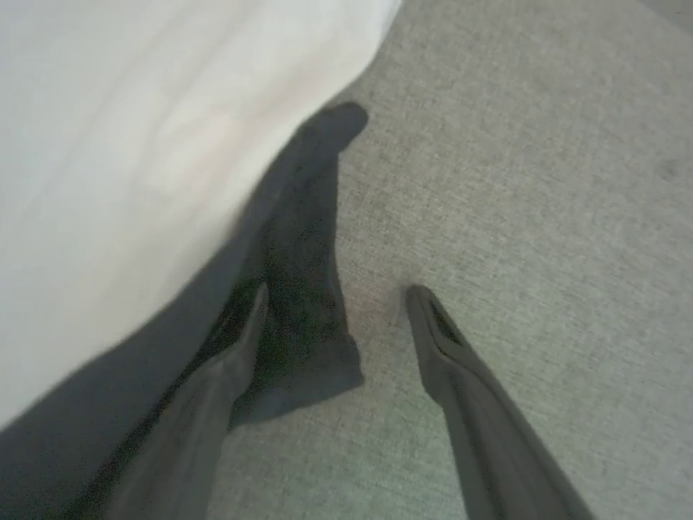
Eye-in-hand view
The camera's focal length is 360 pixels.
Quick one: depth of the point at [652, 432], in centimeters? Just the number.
12.1
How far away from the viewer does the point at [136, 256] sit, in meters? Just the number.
0.088
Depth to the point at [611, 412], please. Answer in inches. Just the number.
4.7
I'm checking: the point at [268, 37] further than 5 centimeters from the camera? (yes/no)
yes
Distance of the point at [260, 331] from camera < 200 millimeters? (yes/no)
yes
